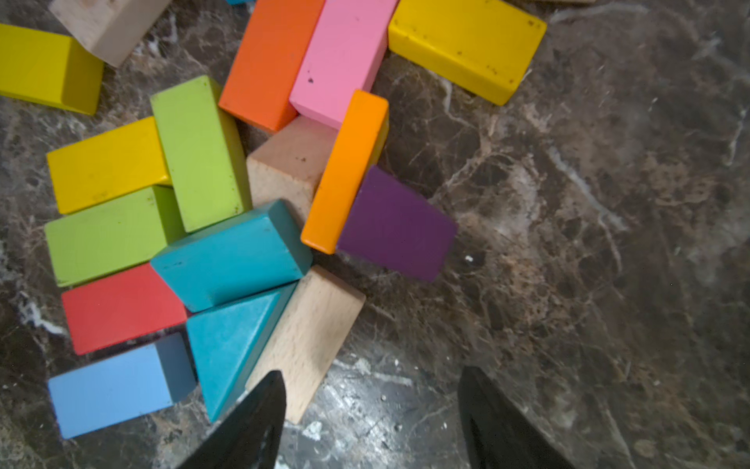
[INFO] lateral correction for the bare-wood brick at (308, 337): Left
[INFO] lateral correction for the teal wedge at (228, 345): Left
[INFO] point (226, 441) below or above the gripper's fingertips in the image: Below
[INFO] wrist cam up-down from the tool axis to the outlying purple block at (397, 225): Up 5 centimetres
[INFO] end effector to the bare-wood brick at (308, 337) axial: 2 centimetres
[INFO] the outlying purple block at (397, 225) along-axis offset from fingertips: 3 centimetres
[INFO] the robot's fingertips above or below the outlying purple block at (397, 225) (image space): Below
